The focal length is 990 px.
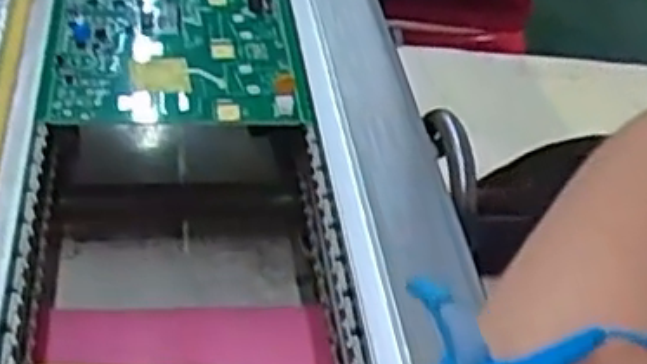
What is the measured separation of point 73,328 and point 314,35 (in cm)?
19.5

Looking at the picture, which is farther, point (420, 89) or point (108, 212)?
point (420, 89)

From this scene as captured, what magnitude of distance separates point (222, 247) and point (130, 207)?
0.057 m

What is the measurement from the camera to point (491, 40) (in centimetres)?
118.4

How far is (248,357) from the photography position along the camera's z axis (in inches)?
18.97

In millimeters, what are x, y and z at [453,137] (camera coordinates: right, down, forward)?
(67, -23, 519)

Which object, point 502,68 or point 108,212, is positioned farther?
point 502,68

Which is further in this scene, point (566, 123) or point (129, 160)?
point (566, 123)

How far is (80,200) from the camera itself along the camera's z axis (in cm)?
50.6

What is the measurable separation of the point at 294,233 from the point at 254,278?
0.033 m

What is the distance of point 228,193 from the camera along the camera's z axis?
1.685ft

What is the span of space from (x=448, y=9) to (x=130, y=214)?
69.0 centimetres

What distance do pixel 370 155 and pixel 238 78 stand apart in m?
0.086

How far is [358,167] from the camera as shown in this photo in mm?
433

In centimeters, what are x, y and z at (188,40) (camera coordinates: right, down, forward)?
(-6.9, -7.2, 50.5)

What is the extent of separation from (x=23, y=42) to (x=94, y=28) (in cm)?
4.5

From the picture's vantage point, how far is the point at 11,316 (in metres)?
0.348

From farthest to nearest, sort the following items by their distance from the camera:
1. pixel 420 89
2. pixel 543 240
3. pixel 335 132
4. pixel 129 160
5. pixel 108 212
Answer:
1. pixel 420 89
2. pixel 129 160
3. pixel 108 212
4. pixel 335 132
5. pixel 543 240

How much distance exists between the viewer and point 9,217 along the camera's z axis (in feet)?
1.257

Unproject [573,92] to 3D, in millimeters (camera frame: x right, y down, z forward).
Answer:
(234, -84, 945)

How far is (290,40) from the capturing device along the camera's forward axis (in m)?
0.518

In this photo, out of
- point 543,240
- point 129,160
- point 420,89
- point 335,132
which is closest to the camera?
point 543,240

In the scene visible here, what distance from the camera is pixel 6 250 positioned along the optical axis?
0.367 meters
